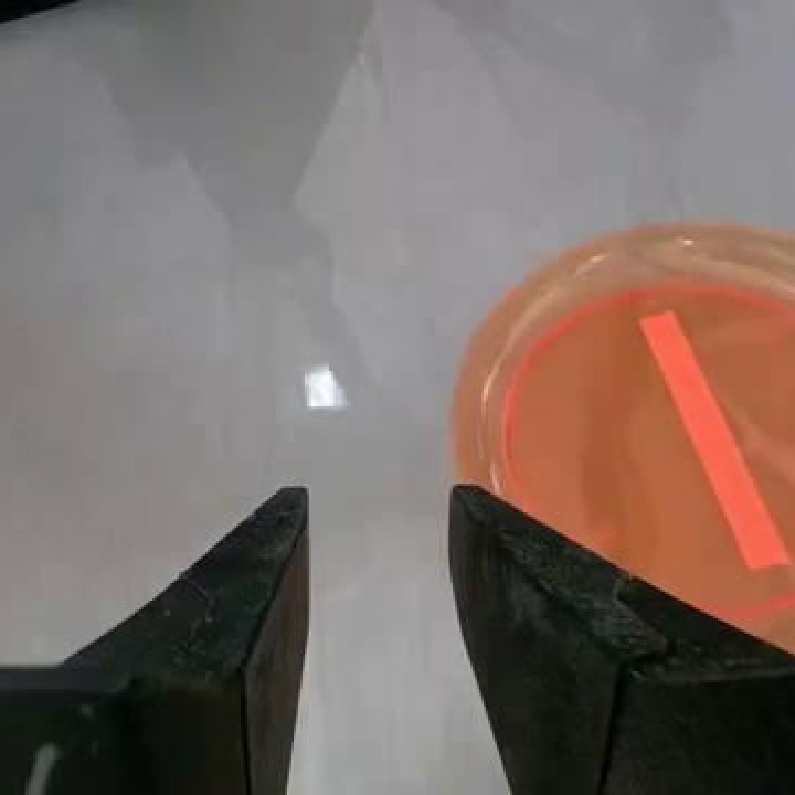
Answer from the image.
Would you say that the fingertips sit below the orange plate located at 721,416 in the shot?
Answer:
yes
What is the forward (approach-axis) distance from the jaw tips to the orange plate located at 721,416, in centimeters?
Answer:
12.7 cm
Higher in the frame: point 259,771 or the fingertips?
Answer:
the fingertips
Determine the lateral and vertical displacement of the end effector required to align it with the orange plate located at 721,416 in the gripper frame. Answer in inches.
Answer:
right by 4.9 in; down by 1.2 in
